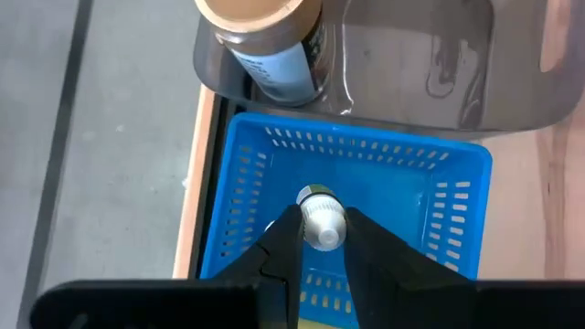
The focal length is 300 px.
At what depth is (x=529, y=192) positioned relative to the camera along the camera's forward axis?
206 mm

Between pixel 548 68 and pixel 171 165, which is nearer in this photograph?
pixel 548 68

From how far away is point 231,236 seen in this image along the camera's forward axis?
0.194 m

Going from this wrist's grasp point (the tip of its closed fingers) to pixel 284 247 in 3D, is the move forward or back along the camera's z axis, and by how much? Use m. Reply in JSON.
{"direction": "back", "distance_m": 0.037}

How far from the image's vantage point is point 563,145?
205 millimetres

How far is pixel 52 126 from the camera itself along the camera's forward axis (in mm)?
1240

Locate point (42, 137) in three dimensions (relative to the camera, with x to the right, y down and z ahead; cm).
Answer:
(-107.4, -12.6, 124.4)

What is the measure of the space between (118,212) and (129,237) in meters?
0.106

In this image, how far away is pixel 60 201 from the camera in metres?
1.181

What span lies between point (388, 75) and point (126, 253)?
120.7 cm

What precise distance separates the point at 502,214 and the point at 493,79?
9.8 centimetres

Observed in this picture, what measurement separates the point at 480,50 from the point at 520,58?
28mm

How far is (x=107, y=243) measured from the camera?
1133mm

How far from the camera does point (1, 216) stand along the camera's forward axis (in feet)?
4.055

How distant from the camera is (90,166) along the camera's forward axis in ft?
3.860

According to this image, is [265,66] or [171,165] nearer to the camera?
[265,66]

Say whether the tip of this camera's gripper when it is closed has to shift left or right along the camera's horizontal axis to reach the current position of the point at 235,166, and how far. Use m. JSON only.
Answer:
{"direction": "left", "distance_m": 0.048}

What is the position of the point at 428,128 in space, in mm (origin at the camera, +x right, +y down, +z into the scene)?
(100, -29, 221)

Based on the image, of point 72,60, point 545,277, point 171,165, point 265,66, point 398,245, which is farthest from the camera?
point 72,60

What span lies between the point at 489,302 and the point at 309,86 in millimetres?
180

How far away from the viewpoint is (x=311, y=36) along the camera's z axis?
0.152 m

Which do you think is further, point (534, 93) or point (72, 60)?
point (72, 60)

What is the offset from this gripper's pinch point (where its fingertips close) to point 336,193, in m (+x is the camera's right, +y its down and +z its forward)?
(0.022, 0.001, 0.117)

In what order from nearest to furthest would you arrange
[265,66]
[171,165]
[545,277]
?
[265,66] → [545,277] → [171,165]

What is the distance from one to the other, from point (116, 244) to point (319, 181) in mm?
1176

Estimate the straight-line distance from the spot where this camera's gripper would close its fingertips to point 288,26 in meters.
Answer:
0.087

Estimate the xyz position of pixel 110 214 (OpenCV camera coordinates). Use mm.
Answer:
(-720, 183, 1142)
